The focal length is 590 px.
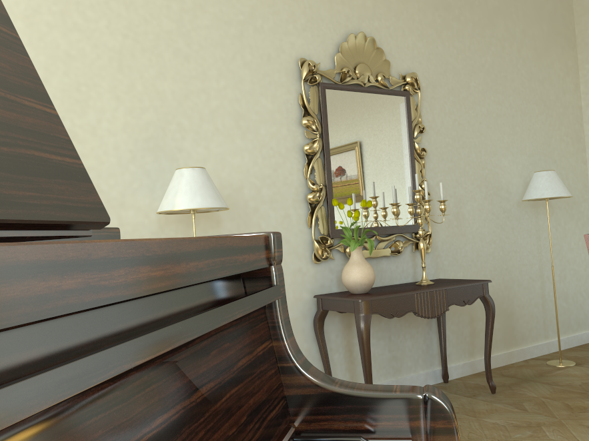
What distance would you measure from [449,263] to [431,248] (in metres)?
0.23

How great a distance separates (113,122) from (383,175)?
190cm

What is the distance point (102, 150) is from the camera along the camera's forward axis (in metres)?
3.20

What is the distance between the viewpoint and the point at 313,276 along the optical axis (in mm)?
3881

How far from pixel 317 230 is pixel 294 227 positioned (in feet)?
0.61

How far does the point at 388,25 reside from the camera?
14.4ft

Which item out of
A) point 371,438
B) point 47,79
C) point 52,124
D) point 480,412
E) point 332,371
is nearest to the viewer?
point 52,124

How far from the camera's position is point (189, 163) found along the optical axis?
346 centimetres

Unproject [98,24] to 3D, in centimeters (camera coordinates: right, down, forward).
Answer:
(-107, -107, 323)

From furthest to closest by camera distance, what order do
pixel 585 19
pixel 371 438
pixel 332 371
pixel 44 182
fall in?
pixel 585 19 > pixel 332 371 > pixel 371 438 > pixel 44 182

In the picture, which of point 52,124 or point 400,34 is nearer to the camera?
point 52,124

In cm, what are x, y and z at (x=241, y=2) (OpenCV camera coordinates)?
(-33, -138, 372)

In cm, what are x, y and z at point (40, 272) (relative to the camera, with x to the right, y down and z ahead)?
(-16, 3, 36)

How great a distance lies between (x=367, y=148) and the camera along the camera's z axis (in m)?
4.13

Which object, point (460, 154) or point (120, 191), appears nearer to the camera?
point (120, 191)

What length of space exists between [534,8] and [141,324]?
5.71m

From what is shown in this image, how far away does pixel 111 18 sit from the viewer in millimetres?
3268

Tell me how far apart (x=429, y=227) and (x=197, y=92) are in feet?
6.54

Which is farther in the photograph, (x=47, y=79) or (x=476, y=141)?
(x=476, y=141)

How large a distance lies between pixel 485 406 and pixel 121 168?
105 inches

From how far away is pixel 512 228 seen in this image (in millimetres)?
5002

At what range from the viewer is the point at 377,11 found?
4.34 metres

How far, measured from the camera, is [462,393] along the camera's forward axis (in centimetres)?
409
